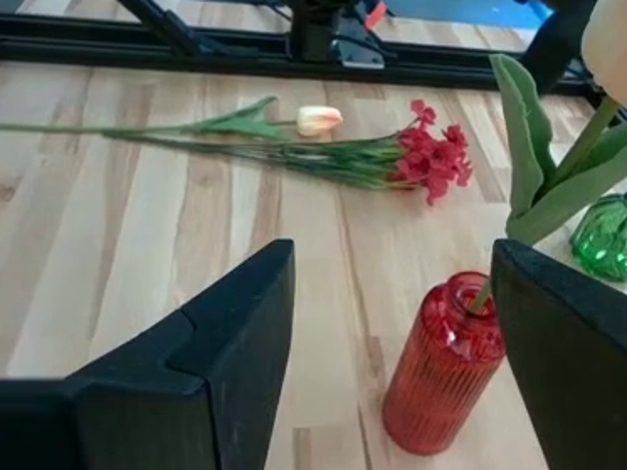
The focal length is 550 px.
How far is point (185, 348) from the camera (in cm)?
6.3
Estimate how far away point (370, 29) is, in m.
0.698
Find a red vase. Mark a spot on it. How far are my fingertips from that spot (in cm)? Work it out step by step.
Where the fingertips would meet: at (408, 266), depth: about 10.9 cm
Red vase: at (441, 366), depth: about 28.4 cm
Forward = object depth - fingertip depth = 28.4 - 10.9 = 17.5 cm
Right of the fingertips: about 3.4 cm
Down from the fingertips: about 8.2 cm
Distance = sqrt(forward^2 + right^2 + down^2) = sqrt(17.5^2 + 3.4^2 + 8.2^2) = 19.6 cm
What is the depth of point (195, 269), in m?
0.421
